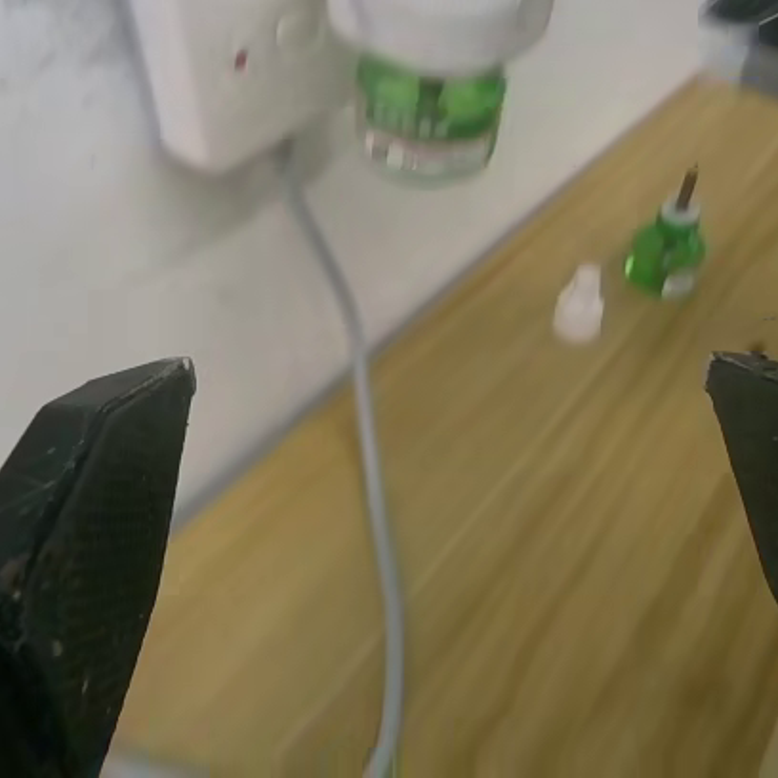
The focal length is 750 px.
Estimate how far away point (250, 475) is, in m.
0.36
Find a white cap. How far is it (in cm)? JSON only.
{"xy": [578, 304], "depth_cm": 40.9}
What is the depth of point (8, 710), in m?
0.06
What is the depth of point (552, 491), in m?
0.35
